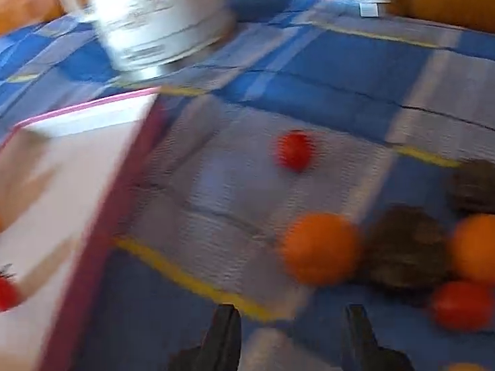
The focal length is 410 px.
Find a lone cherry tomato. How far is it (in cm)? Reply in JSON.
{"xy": [296, 149], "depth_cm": 27.6}
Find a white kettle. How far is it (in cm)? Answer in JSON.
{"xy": [157, 4], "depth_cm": 36.8}
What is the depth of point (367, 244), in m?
0.214
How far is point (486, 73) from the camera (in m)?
0.331
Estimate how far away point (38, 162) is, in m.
0.361
